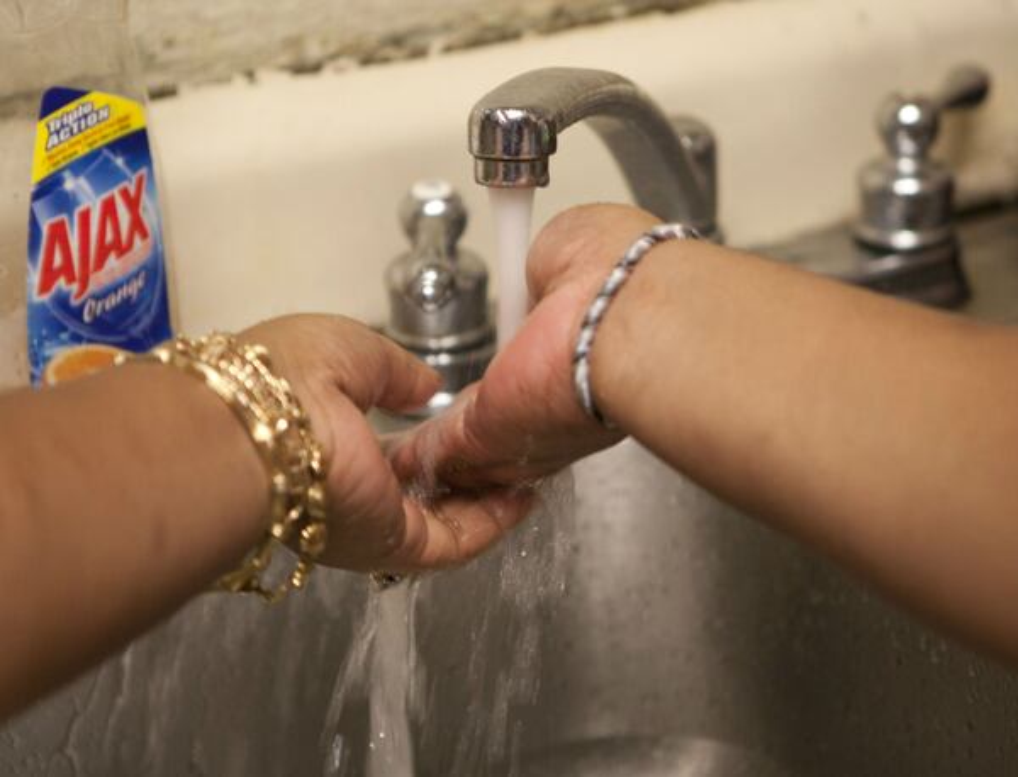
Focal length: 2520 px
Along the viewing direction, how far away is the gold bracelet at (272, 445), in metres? That's 0.705 metres.
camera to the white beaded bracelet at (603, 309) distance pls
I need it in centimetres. The depth is 73.7 centimetres.
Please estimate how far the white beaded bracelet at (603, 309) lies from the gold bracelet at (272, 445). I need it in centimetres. About 10.6 centimetres apart.
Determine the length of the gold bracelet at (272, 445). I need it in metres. That's around 0.074 metres.
